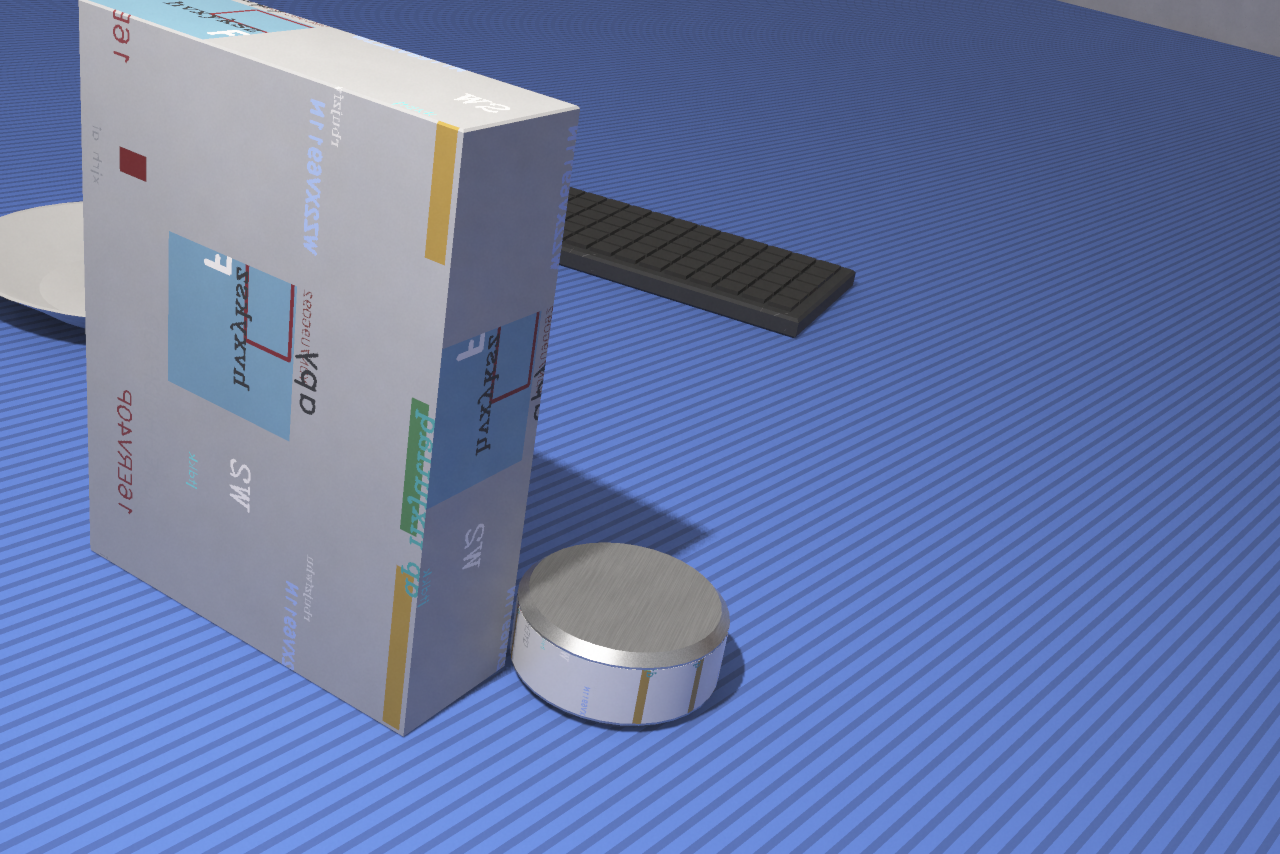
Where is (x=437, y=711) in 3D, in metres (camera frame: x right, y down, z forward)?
(-0.076, 0.107, 0.530)

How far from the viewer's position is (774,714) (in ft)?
1.845

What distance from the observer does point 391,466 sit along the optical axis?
476 mm

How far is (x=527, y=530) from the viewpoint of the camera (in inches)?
25.94

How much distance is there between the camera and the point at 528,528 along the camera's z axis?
2.167 feet

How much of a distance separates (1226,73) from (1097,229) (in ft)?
3.671

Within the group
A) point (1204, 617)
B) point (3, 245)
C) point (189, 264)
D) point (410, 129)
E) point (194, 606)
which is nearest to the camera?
point (410, 129)

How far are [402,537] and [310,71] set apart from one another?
0.513 feet

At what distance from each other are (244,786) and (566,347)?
42.2 centimetres

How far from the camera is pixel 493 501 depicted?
508 mm

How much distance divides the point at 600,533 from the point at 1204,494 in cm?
37.0

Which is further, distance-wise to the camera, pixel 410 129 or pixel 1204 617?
pixel 1204 617

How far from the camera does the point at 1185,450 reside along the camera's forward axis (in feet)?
2.825

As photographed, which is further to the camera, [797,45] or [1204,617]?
[797,45]

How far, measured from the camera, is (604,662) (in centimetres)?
52.3

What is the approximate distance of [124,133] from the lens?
1.637ft

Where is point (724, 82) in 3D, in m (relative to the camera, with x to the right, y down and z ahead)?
(0.095, -0.387, 1.590)

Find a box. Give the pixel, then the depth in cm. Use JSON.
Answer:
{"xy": [316, 336], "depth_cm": 47.7}
